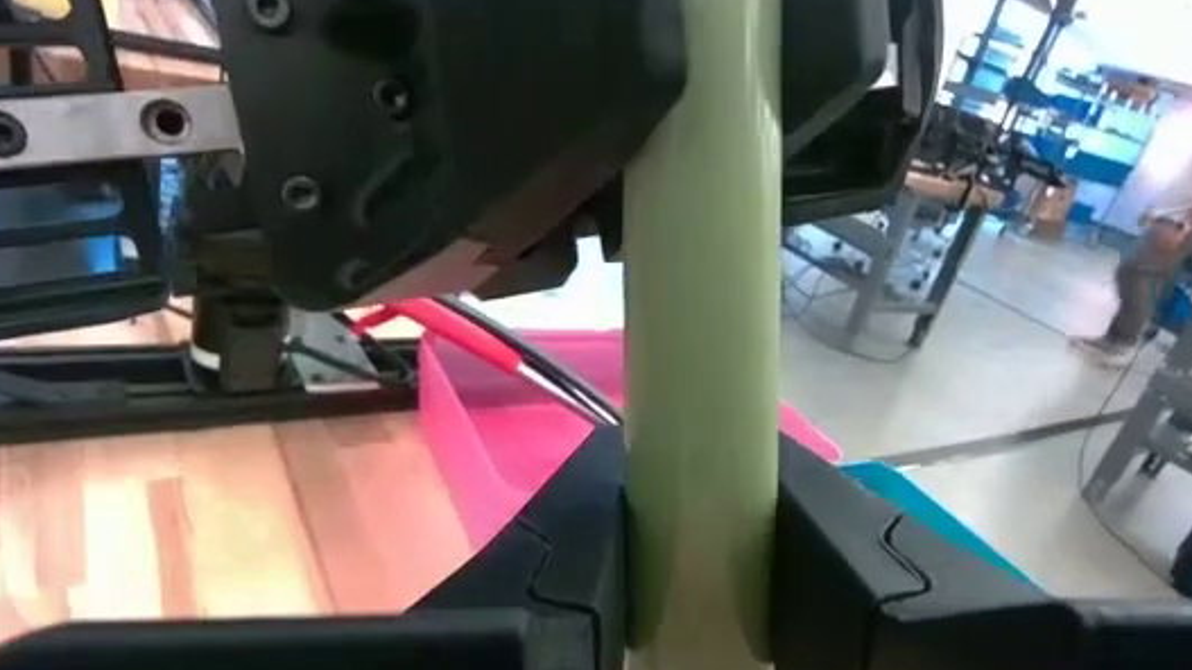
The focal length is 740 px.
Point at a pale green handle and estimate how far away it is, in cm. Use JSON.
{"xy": [700, 234], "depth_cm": 7.1}
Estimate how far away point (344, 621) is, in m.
0.04
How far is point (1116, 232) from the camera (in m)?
5.11
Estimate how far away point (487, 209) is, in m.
0.08
